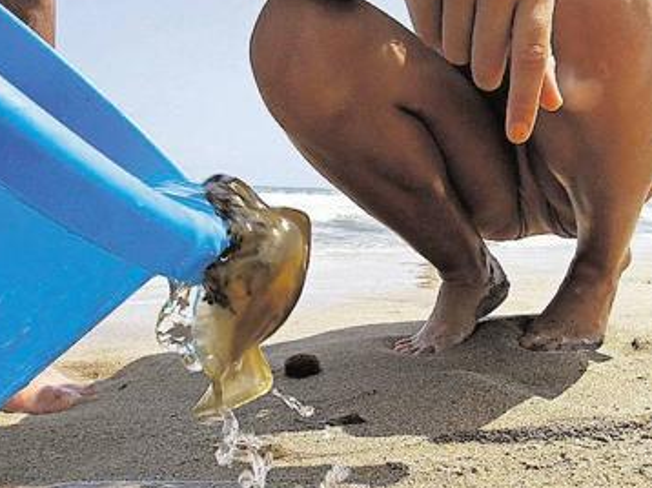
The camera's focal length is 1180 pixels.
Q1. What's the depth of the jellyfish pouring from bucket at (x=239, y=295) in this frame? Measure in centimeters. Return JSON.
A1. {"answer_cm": 75.0}

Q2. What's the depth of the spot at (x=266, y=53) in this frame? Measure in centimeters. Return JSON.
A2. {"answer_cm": 122.8}

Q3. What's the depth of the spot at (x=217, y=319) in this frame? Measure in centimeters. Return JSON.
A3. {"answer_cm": 75.6}

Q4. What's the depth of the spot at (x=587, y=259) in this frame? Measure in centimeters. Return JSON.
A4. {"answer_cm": 128.3}

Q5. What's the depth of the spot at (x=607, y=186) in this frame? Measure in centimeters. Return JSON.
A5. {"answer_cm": 124.0}

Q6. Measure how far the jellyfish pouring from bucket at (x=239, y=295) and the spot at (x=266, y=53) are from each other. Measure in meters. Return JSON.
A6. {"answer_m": 0.542}

